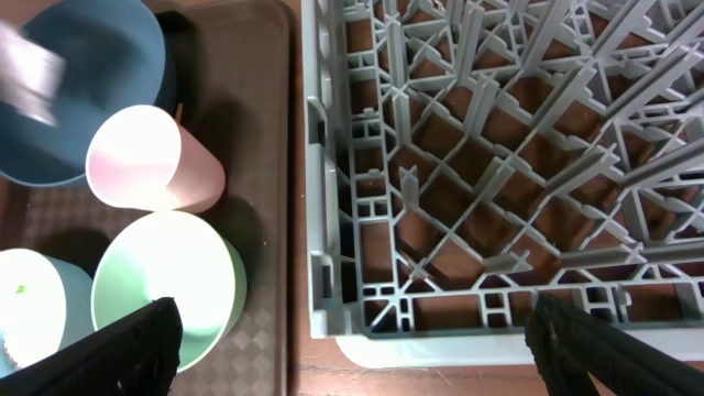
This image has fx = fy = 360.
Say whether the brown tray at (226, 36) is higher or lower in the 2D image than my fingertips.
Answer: Higher
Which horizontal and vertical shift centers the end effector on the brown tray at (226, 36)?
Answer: 0.129 meters to the left, 0.069 meters up
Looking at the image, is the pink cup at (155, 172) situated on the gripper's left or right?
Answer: Left
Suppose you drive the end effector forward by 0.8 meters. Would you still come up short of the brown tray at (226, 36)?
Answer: No
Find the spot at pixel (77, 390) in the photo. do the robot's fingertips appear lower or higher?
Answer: Higher
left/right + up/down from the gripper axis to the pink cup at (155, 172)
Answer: 0.157 meters to the left, 0.030 meters down
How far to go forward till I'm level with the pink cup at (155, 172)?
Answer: ~0.196 meters
